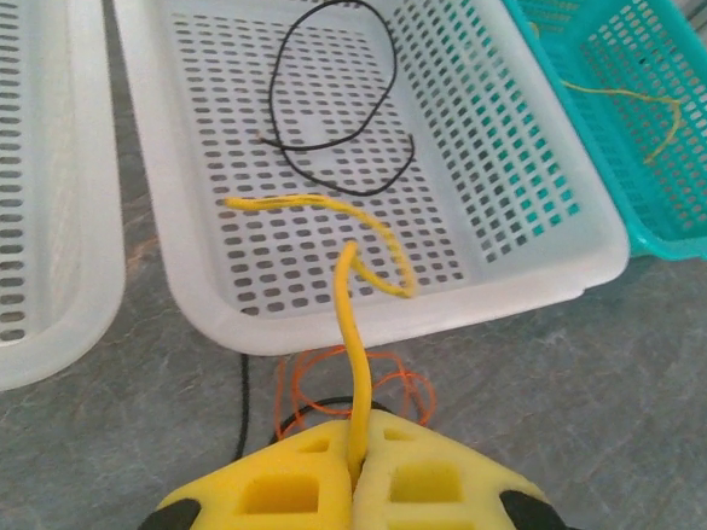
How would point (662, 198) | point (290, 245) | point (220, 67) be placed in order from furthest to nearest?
point (662, 198) > point (220, 67) > point (290, 245)

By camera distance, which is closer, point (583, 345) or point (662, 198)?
point (583, 345)

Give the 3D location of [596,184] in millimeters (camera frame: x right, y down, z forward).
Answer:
(153, -51, 296)

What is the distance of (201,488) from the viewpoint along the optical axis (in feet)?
0.214

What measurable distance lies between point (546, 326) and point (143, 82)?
324mm

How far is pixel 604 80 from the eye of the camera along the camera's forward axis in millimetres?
540

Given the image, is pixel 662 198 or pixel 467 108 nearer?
pixel 467 108

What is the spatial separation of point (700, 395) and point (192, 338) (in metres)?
0.422

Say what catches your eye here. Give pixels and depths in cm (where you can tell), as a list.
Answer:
- white basket (399, 322): 19.9 cm
- yellow cable (349, 335)

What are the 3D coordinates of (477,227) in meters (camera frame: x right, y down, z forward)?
(0.095, -0.028, 0.360)

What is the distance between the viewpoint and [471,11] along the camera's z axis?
0.358m

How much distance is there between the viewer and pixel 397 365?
1.026 ft

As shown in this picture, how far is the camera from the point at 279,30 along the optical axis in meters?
0.397

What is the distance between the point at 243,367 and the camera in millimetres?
274

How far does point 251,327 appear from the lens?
17.5 cm

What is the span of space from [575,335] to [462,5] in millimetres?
276

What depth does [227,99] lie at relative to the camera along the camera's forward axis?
34.5 centimetres

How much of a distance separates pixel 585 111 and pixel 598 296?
234mm
